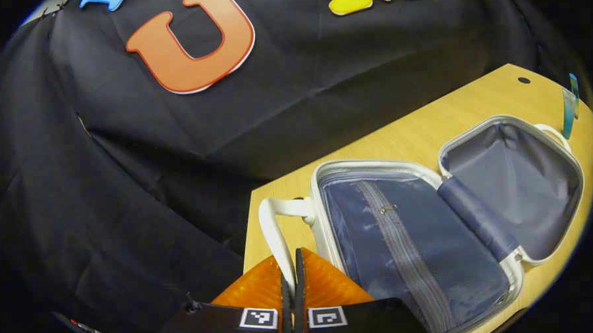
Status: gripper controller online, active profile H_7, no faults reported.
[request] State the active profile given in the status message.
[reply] H_7
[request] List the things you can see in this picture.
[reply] An open white case with a dark lining, a wooden table, black fabric, colourful cut-out shapes including an orange U, and an orange-fingered gripper with printed markers.
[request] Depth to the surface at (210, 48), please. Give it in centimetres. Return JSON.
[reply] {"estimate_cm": 33.4}
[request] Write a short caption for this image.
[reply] Gripper at an open case
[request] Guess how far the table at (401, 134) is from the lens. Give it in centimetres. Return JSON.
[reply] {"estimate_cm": 44.6}
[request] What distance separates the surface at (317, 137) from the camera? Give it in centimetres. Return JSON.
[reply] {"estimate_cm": 47.2}
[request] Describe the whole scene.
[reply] A small white case lies open on a light wooden table, showing its dark grey-blue lining and a zipped panel. A gripper with orange fingers reaches in from the bottom edge, by a white strap or handle on the case. Black fabric hangs behind, with an orange U and parts of blue and yellow shapes near the top.
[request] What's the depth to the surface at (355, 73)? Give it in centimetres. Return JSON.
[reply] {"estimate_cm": 38.7}
